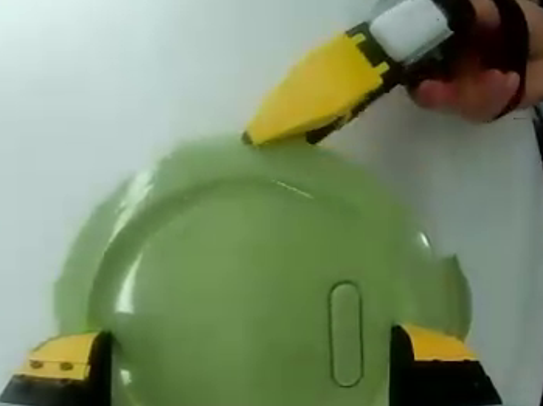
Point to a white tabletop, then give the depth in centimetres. (101, 33), 22 cm
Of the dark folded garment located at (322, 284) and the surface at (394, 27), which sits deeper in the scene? Can't see any dark folded garment.
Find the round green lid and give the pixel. (264, 326)
